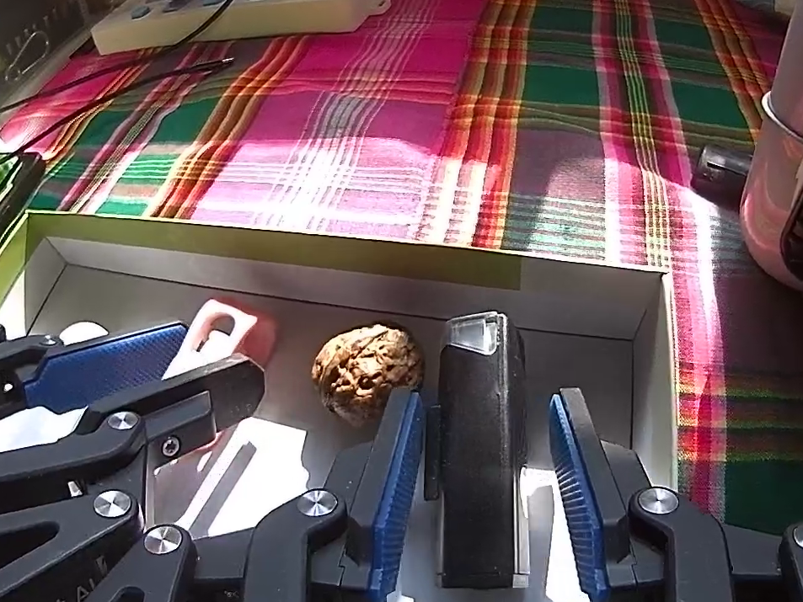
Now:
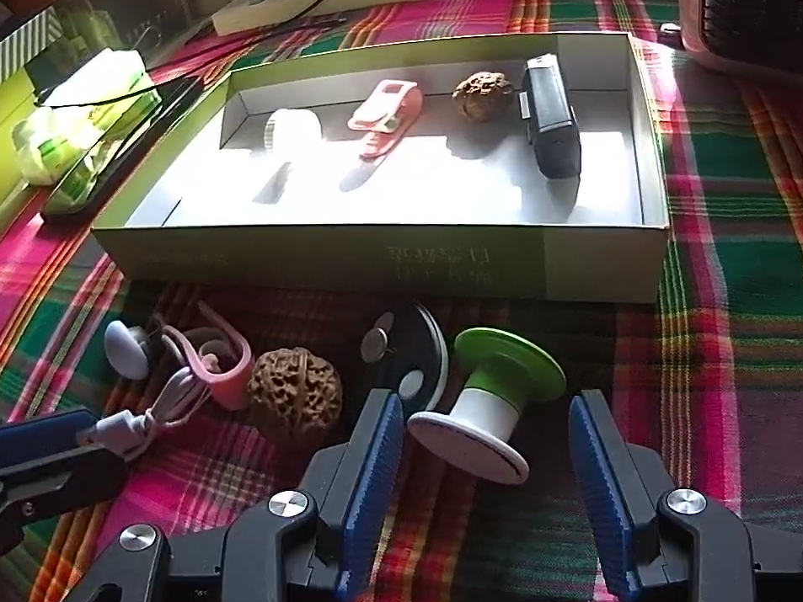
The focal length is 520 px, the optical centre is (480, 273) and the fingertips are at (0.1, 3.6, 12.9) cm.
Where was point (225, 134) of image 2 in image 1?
[32, 305]
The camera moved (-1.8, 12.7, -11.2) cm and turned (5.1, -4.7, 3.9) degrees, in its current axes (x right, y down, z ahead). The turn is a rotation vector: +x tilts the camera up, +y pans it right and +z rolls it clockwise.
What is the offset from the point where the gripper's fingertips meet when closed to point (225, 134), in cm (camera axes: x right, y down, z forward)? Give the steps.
Same point in image 1: (32, 305)
Lens distortion: too large to triangulate
Depth by eye ≈ 28.5 cm
Right of the camera ≈ -15.7 cm
Down from the camera ≈ -8.6 cm
From the fingertips = (right, down, depth) − fingertips = (-15.7, -8.6, 28.5) − (0.1, 3.6, 12.9) = (-15.8, -12.2, 15.6) cm
Would closing now pinch that exact spot? no
